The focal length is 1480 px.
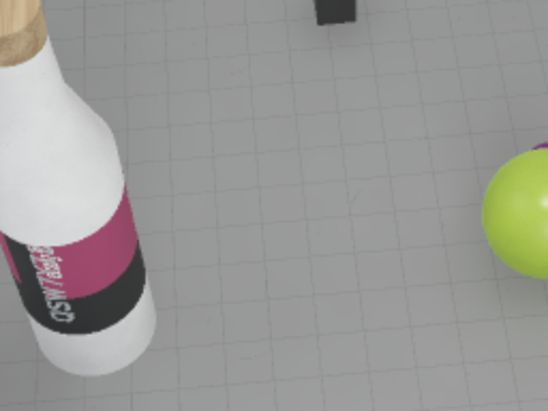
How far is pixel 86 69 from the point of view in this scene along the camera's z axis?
0.833 meters

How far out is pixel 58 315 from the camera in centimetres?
67.5

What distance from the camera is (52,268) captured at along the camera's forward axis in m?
0.641

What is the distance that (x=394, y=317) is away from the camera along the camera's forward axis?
730mm

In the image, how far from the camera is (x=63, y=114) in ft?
1.934
